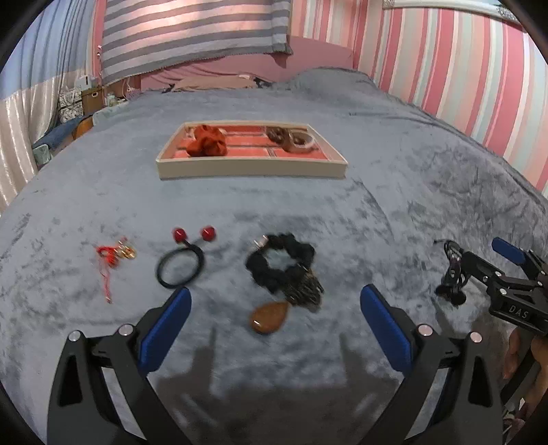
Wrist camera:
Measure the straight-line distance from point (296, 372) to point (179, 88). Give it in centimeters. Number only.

169.6

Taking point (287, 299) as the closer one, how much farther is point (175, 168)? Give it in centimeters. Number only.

12.1

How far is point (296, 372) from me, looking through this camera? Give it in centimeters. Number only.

13.5

